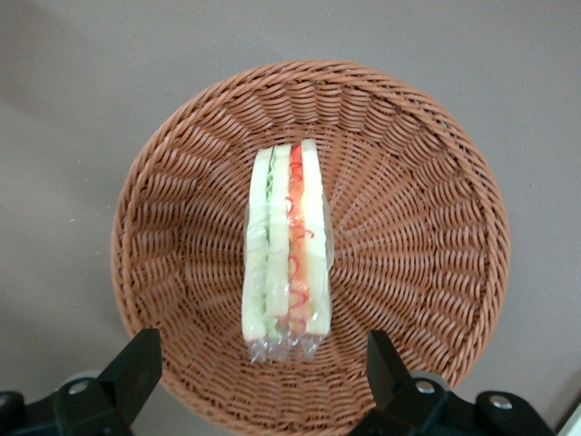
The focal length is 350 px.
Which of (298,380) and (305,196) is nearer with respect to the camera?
(305,196)

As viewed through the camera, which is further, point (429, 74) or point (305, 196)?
point (429, 74)

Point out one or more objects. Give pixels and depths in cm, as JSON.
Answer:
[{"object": "basket", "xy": [408, 235], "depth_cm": 29.5}, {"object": "sandwich", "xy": [286, 246], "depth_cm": 21.3}]

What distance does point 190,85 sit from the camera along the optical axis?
0.296 metres

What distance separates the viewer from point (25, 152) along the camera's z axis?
11.98 inches

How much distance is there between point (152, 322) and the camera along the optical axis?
0.911 feet

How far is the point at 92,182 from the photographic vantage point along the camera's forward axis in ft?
1.009

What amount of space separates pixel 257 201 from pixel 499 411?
7.08 inches

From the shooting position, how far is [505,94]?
29.6 cm

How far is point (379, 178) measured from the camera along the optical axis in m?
0.291

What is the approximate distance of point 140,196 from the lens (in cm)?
26.0

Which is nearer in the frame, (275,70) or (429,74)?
(275,70)

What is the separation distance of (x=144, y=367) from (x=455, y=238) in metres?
0.241

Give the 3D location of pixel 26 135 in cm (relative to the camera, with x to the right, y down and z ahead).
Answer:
(-23.0, -7.5, 30.2)

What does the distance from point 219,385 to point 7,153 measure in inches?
10.66

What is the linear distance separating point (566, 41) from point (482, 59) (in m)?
0.069

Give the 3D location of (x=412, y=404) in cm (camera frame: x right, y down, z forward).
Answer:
(3.3, 5.0, 9.6)

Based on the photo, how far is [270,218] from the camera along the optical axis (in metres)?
0.228
